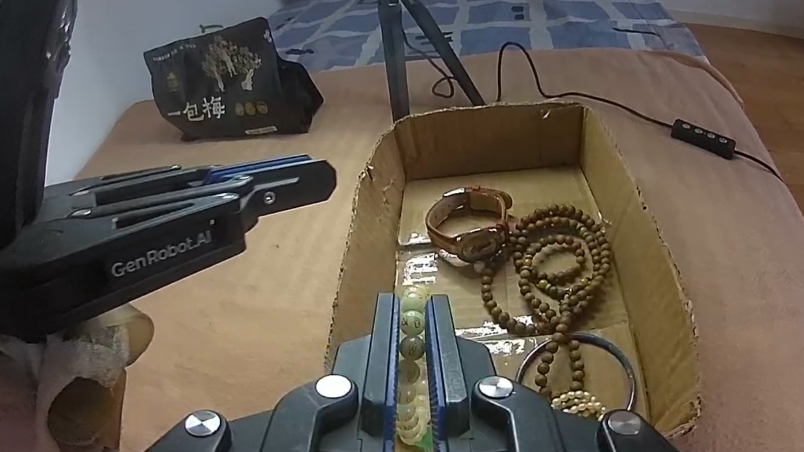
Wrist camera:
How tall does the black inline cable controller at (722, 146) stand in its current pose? around 15 millimeters
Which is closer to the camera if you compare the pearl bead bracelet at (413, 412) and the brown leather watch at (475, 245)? the pearl bead bracelet
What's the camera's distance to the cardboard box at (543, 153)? around 340 millimeters
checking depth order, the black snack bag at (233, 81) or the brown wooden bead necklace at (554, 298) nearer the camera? the brown wooden bead necklace
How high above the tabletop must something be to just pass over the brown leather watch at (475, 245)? around 32 millimeters
